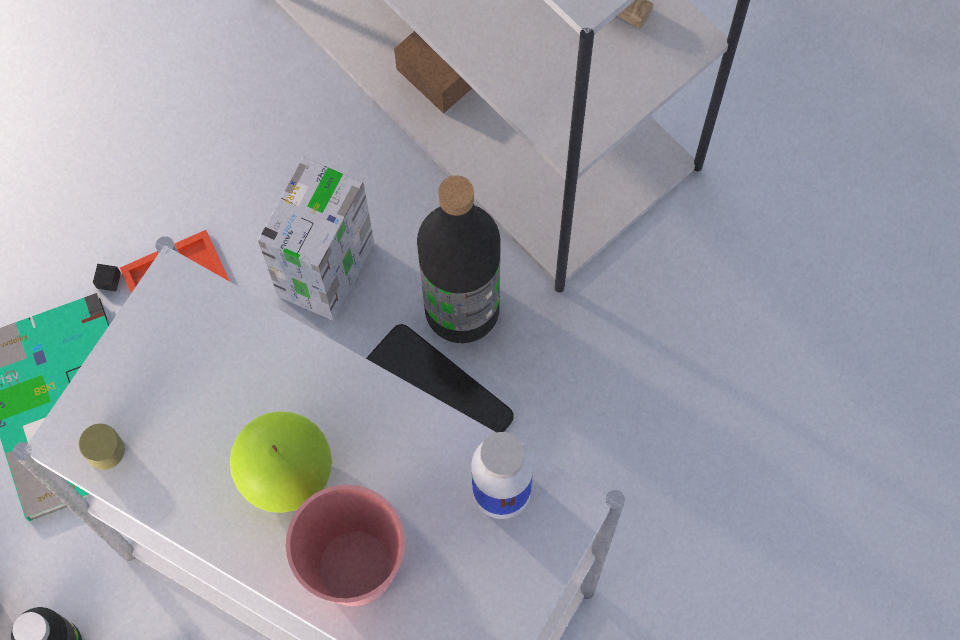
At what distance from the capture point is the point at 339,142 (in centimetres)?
180.5

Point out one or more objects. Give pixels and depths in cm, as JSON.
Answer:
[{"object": "block", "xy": [106, 277], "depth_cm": 173.7}]

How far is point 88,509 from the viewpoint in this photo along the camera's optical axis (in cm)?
147.0

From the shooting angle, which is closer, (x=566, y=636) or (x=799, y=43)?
(x=566, y=636)

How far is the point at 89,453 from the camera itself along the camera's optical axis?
1264mm

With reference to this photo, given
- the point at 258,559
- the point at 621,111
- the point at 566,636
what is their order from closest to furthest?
the point at 258,559 < the point at 621,111 < the point at 566,636

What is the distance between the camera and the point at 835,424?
67.10 inches

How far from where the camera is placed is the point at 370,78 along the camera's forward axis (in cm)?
181.6

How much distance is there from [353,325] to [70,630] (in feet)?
1.325

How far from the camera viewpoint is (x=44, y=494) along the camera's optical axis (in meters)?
1.670

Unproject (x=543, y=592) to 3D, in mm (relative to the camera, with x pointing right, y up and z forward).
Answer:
(46, -198, 1253)

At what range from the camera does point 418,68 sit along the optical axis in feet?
5.794

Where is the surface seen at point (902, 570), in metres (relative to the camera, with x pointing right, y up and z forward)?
(0.406, -0.241, 1.658)

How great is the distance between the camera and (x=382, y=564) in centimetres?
125.6

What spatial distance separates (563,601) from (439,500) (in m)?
0.220

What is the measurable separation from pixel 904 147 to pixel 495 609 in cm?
80.0

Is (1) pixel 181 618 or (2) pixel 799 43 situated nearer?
(1) pixel 181 618

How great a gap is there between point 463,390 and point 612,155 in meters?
0.295
